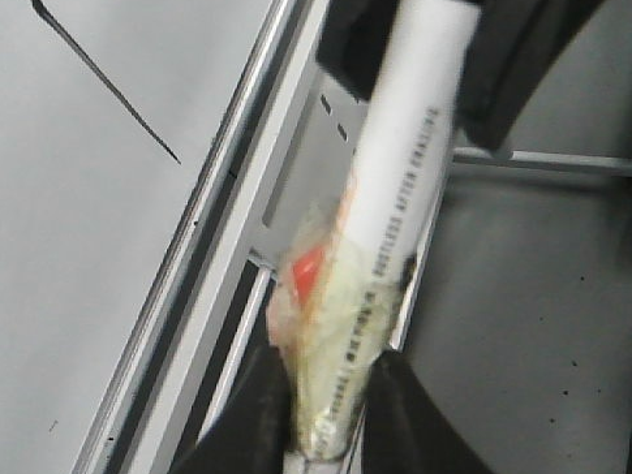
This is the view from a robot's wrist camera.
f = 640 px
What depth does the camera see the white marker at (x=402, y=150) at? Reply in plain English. About 3.8 inches from the camera.
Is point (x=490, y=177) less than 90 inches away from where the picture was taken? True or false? True.
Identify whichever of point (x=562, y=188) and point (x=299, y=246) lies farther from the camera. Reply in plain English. That's point (x=562, y=188).
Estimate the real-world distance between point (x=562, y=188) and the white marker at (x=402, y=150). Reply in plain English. roughly 42.2 inches
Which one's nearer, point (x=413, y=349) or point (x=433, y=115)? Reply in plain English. Point (x=433, y=115) is the nearer one.
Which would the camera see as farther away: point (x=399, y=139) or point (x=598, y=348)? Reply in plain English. Point (x=598, y=348) is farther.
